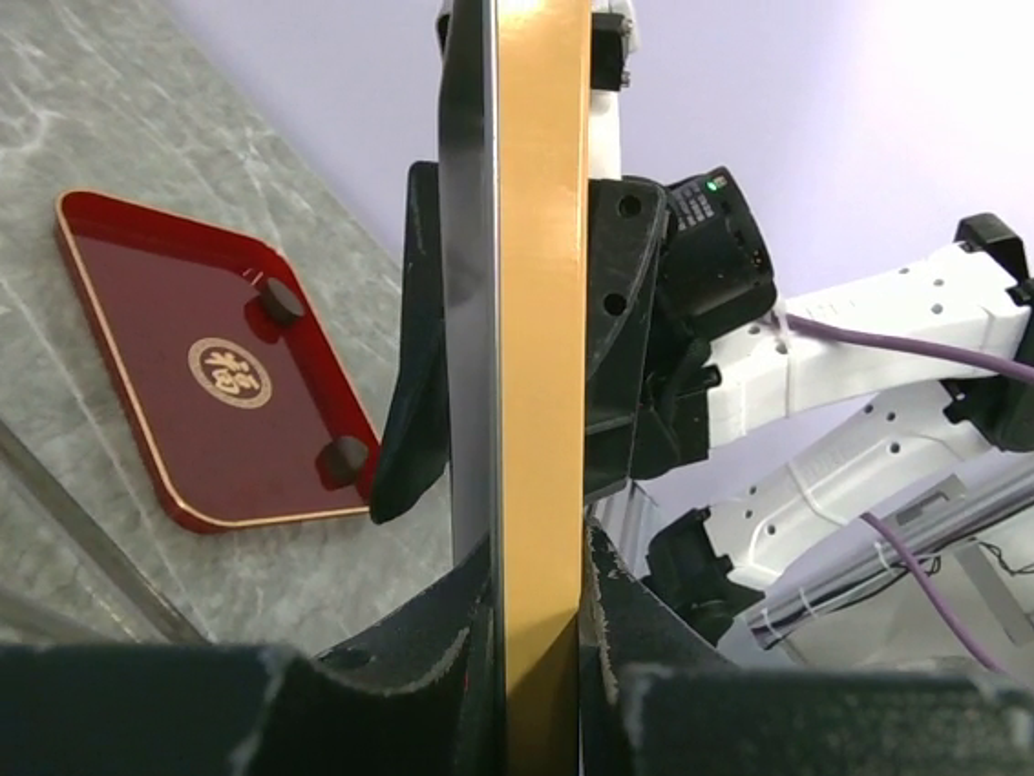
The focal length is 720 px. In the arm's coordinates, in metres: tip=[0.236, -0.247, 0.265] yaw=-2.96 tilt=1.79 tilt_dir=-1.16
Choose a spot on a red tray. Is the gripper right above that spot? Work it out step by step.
Red tray: pixel (145, 331)
Where the gripper would land: below the picture
Offset right in the picture: about -0.126 m
Offset up in the picture: about 0.276 m
Picture right, in the arm's axes = (cos(yaw), sin(yaw)) = (cos(-2.96), sin(-2.96)) = (-0.984, -0.181)
Picture up, in the arm's axes = (-sin(yaw), cos(yaw)) = (0.181, -0.984)
Move = offset right * picture right + offset up * picture up = -0.126 * (-0.984, -0.181) + 0.276 * (0.181, -0.984) = (0.174, -0.249) m
Target = tip + move = (0.236, -0.247) + (0.174, -0.249) = (0.410, -0.496) m
Distance to move = sqrt(0.174^2 + (-0.249)^2) = 0.304 m
Lined up (within 0.02 m)? 0.304 >= 0.02, so no
